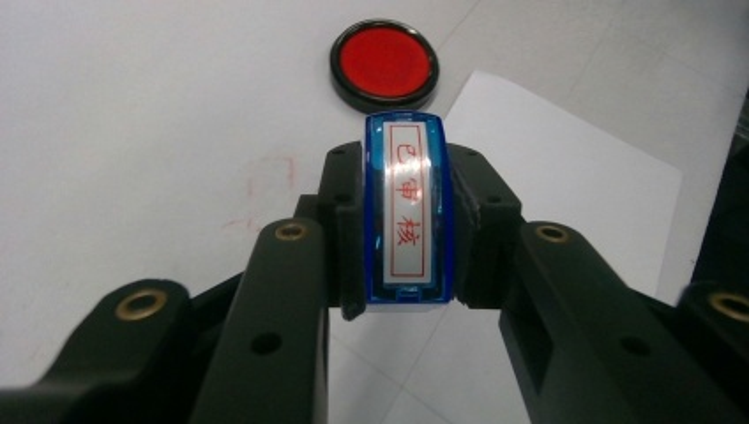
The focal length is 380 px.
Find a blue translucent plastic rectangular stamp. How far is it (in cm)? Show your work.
Position in the image: (407, 163)
Edge pixels: (408, 112), (408, 302)
Size in the image = 302 - 112 = 190 px
True size ≈ 5.3 cm
Distance from the camera = focal length * true size / size in the image = 380 * 5.3 / 190 = 10.6 cm
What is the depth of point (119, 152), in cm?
20.8
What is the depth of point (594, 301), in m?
0.061
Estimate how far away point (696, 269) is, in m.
0.219
